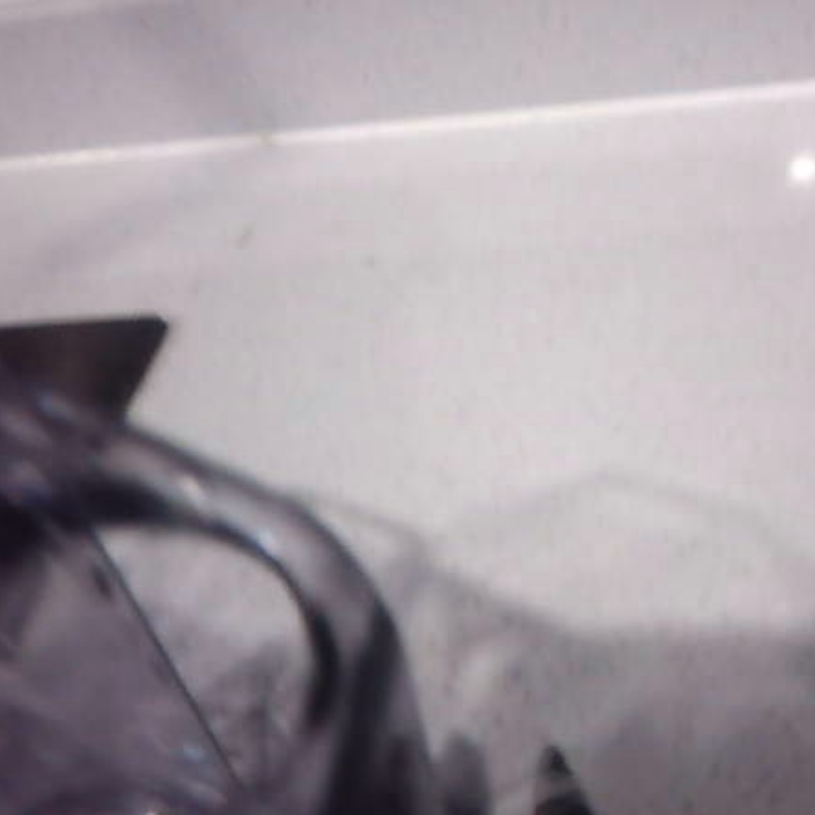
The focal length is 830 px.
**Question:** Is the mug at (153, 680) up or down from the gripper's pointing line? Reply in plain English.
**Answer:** In the tool frame, pointing straight at the mug at (153, 680) requires the gripper to move down.

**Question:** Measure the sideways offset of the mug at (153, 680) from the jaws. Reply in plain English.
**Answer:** The side offset from the fingertips to the mug at (153, 680) works out to 6.2cm left.

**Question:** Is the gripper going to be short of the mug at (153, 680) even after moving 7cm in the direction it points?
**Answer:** No

